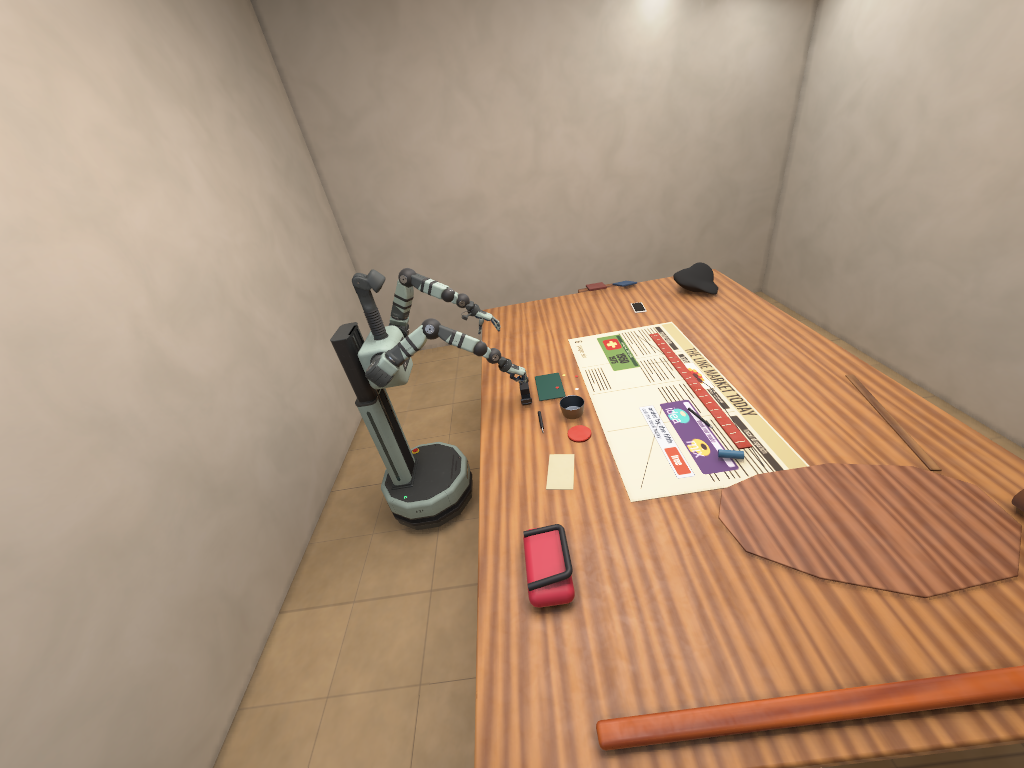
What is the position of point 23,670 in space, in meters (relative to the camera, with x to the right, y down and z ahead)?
(-1.303, 0.764, 1.047)

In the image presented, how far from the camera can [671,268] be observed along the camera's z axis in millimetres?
3904

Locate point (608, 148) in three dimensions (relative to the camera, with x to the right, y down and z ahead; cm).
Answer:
(81.3, -198.4, 330.6)

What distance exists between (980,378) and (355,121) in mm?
4502

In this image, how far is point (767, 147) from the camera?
3368mm

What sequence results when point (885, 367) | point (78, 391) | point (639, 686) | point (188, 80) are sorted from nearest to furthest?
point (639, 686)
point (78, 391)
point (188, 80)
point (885, 367)

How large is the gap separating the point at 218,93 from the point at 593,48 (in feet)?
8.329

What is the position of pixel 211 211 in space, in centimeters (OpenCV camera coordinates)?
(-153.8, -88.3, 200.8)

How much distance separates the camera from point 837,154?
2.921m

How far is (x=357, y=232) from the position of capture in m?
3.558

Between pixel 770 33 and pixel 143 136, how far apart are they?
13.342 ft

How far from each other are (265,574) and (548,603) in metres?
1.639

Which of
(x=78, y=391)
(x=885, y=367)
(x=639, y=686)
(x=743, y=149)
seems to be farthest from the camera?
(x=743, y=149)

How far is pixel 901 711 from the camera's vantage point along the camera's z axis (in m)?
0.797

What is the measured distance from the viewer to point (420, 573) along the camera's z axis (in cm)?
206.2

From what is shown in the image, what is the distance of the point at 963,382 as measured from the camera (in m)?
2.331

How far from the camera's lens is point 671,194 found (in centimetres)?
353.0

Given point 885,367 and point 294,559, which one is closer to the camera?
point 294,559

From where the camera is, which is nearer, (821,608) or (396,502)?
(821,608)

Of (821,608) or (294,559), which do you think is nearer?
(821,608)

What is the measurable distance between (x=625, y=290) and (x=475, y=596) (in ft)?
7.159

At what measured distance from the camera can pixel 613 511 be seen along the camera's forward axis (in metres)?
1.319

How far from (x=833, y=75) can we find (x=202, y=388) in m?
4.488
